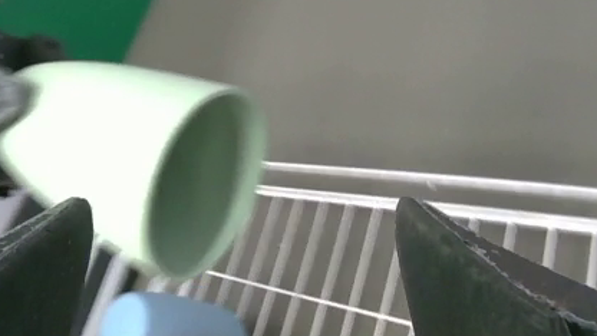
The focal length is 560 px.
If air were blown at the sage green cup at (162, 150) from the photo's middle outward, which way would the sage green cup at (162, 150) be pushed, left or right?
Left
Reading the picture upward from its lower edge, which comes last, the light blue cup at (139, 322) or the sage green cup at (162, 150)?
The sage green cup
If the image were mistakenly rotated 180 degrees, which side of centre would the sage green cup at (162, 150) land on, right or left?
Right
